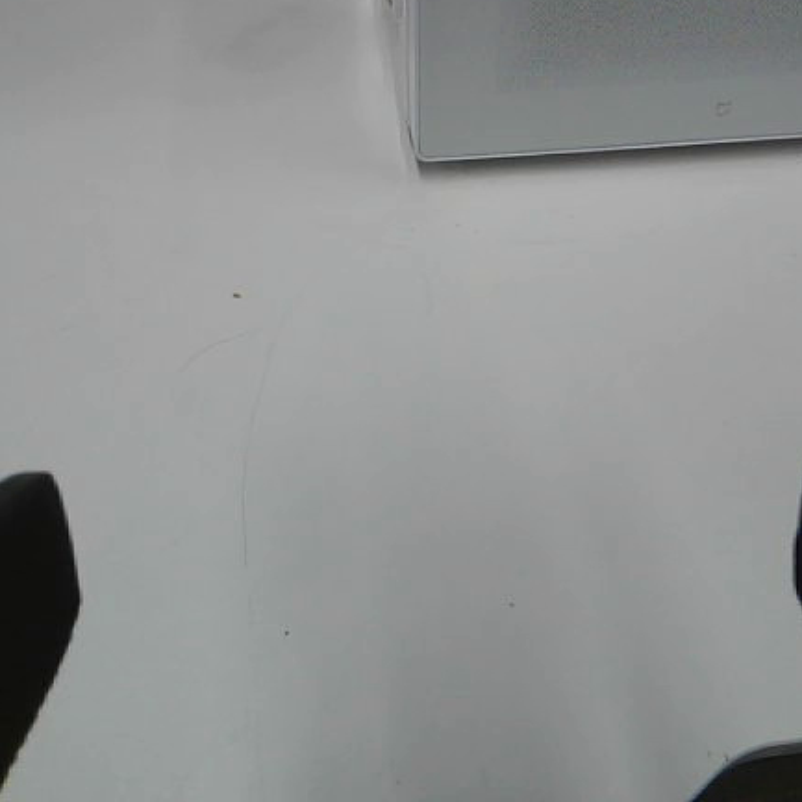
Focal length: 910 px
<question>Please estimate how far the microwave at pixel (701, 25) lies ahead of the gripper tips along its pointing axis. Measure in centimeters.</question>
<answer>39.6 cm</answer>
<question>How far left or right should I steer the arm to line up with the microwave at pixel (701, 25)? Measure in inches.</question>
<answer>right: 5.6 in</answer>
